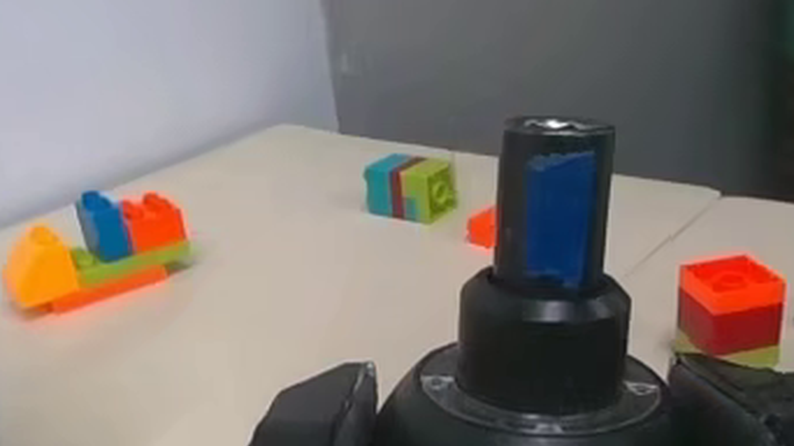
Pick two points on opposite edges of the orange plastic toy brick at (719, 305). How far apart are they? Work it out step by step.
Real span ≈ 4.0 cm
Edge pixels: (679, 305), (783, 305)
Span in the image = 783 - 679 = 104 px
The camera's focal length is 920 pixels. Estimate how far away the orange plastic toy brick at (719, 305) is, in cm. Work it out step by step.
Depth = focal length · real span / span in the image = 920 · 4.0 / 104 = 35.4 cm
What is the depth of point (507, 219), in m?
0.083
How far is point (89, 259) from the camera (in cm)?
49.2
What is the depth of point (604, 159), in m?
0.081
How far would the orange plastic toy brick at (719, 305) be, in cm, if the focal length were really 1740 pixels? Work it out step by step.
Depth = focal length · real span / span in the image = 1740 · 4.0 / 104 = 66.9 cm
